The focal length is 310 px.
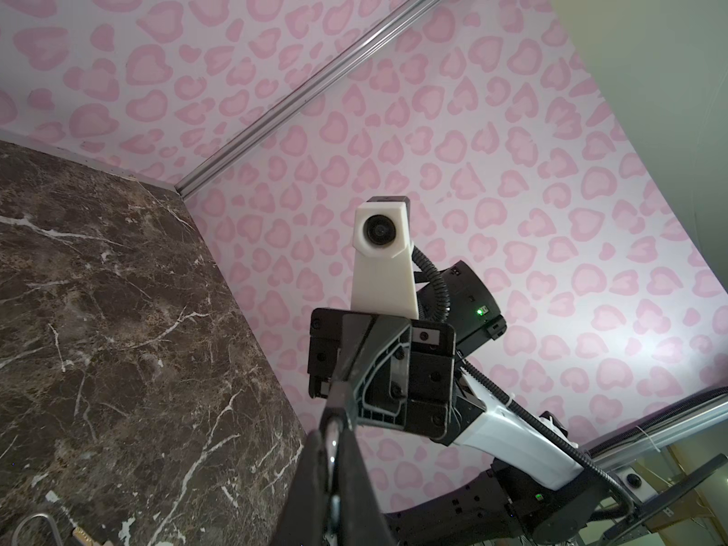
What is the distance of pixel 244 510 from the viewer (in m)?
0.439

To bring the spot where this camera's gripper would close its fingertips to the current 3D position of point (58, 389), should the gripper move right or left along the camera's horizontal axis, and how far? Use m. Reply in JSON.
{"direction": "left", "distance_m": 0.309}

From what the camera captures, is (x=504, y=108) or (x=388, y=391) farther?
(x=504, y=108)

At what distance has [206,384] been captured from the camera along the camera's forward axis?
19.27 inches

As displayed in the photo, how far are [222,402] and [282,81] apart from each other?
24.96 inches

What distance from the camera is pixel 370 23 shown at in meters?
0.687

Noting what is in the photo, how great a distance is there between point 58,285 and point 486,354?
815 millimetres

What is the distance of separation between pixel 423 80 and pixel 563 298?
57.3cm

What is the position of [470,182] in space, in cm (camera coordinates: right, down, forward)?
(24.4, -20.0, 75.4)

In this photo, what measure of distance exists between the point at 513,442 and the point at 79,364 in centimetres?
48.8

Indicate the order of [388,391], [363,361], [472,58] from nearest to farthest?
[363,361] < [388,391] < [472,58]

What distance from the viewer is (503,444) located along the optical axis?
1.123 ft

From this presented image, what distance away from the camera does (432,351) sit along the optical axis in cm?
21.8

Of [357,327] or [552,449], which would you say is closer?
[357,327]

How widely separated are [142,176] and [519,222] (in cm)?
84.6

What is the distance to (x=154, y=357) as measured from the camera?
415 millimetres

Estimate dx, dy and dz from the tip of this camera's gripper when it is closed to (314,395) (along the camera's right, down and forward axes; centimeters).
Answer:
(-2.6, 3.6, 13.4)

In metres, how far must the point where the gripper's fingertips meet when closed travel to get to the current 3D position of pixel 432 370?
0.128

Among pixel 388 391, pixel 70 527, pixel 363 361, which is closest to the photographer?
pixel 363 361

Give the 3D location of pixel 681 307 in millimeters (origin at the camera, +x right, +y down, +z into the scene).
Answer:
(679, 69, 751)

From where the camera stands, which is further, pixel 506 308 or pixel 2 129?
pixel 506 308

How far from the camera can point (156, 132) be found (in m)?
0.558

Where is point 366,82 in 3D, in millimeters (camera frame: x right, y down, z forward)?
(0, -429, 740)

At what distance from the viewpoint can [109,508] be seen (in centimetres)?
28.1

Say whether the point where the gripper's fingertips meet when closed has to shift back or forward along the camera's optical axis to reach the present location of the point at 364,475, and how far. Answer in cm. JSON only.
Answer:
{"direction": "back", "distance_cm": 1.9}

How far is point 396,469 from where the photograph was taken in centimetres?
79.8

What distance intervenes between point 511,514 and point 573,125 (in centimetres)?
73.0
